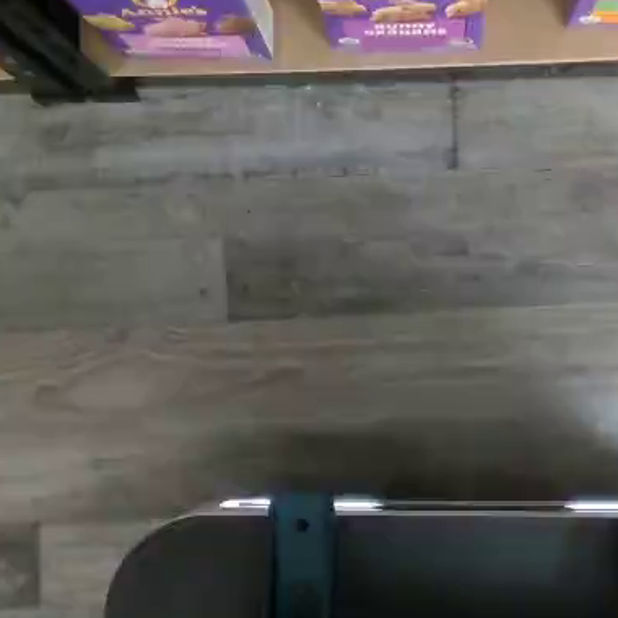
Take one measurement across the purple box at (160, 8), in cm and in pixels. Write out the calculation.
Physical size: about 16.3 cm
Endpoints: (77, 8), (270, 8)
Size in pixels = 270 - 77 = 193 px
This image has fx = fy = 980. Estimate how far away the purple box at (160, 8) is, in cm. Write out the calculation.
Depth = focal length * physical size / size in pixels = 980 * 16.3 / 193 = 82.8 cm
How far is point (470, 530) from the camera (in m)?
0.660
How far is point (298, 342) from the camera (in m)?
0.989
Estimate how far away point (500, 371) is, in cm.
98.2
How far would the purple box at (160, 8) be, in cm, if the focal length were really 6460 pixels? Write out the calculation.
Depth = focal length * physical size / size in pixels = 6460 * 16.3 / 193 = 545.6 cm
